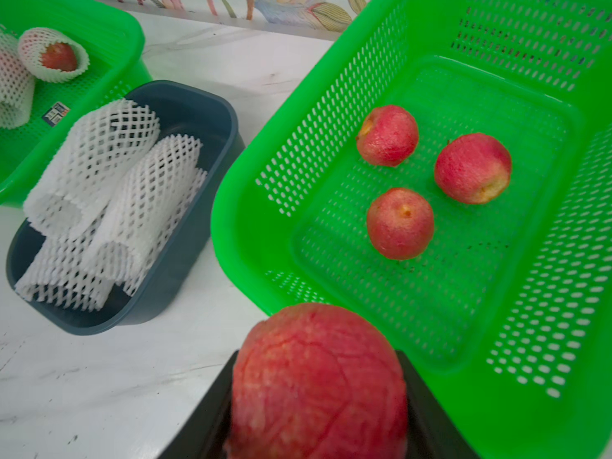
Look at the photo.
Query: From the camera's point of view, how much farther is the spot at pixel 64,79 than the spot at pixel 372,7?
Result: approximately 17.4 cm
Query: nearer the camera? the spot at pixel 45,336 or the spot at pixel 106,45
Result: the spot at pixel 45,336
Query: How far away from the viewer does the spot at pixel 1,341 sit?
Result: approximately 33.1 cm
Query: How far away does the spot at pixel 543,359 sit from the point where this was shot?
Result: approximately 17.4 cm
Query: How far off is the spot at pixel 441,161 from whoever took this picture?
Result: approximately 24.6 cm
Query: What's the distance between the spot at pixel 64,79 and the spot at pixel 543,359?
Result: approximately 64.8 cm
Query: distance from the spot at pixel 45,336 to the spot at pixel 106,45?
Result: approximately 34.8 cm
